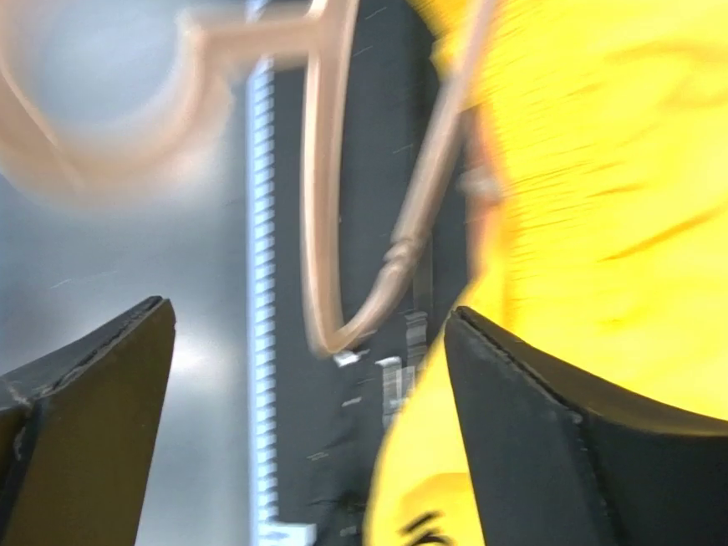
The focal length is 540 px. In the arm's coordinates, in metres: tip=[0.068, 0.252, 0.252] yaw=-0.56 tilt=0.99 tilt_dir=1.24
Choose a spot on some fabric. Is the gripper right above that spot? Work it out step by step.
Fabric: pixel (666, 82)
Spot straight below the gripper: (429, 301)
Error right in the picture: about 0.132 m
Error up in the picture: about 0.113 m
Picture right, in the arm's axes = (cos(yaw), sin(yaw)) = (cos(-0.56), sin(-0.56)) = (0.847, -0.531)
Picture up, in the arm's axes = (-sin(yaw), cos(yaw)) = (0.531, 0.847)
Move = error right * picture right + error up * picture up = 0.132 * (0.847, -0.531) + 0.113 * (0.531, 0.847) = (0.172, 0.026) m
Target = tip + move = (0.068, 0.252) + (0.172, 0.026) = (0.240, 0.278) m
Distance to move = sqrt(0.172^2 + 0.026^2) = 0.174 m
Lined up (within 0.02 m)? 0.174 >= 0.02, so no
